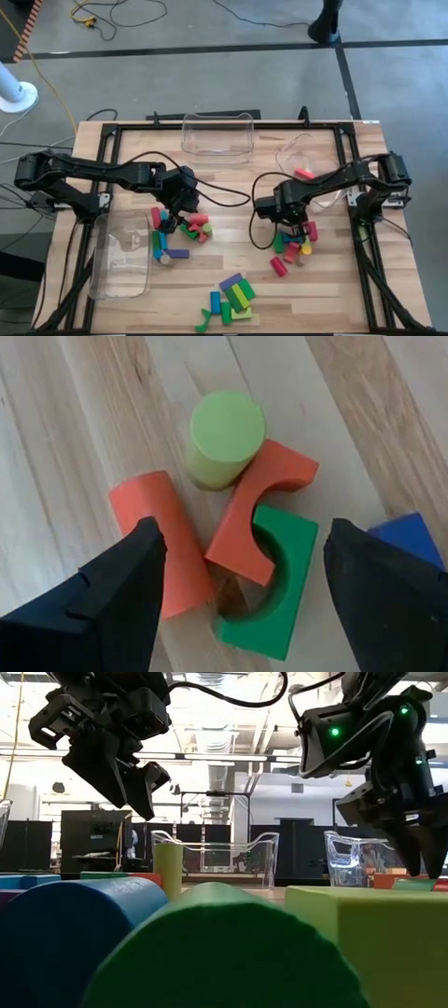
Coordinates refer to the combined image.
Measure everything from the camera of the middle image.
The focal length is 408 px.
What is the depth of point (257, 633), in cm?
16.7
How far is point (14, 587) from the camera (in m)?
0.19
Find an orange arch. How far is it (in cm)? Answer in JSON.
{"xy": [268, 492], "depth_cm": 19.1}
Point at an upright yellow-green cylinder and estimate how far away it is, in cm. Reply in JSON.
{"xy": [221, 435], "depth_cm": 15.5}
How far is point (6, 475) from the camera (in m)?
0.20
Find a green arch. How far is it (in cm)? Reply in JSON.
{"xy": [283, 585], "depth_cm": 17.6}
